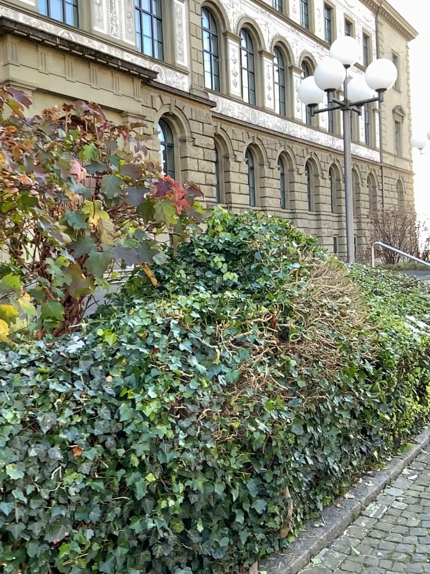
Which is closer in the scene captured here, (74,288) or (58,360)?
(58,360)

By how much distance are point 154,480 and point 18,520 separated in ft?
2.18

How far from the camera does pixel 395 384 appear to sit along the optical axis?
484 centimetres

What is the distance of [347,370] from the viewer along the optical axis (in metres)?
3.96

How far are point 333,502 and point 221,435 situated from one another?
1.38 meters

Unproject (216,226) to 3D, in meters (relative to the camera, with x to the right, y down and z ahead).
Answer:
(0.01, -0.43, 4.06)

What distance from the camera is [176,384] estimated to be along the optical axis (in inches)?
104

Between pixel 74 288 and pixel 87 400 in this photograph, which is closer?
pixel 87 400

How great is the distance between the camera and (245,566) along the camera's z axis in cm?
299

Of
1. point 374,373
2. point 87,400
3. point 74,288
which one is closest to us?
point 87,400

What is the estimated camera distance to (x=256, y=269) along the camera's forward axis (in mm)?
3786

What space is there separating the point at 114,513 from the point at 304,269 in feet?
7.47

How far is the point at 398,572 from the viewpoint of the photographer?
119 inches

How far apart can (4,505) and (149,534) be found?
77 cm

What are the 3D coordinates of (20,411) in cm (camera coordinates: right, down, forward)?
(-70, 45, 207)

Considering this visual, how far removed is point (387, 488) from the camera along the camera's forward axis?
4014 millimetres

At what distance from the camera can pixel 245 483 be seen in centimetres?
297

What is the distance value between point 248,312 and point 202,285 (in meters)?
0.40

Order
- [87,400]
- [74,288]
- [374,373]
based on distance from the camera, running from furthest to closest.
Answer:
1. [374,373]
2. [74,288]
3. [87,400]

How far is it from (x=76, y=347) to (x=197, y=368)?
592mm

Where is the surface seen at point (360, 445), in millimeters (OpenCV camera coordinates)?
(1050, 1145, 4129)

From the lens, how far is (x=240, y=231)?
4020mm
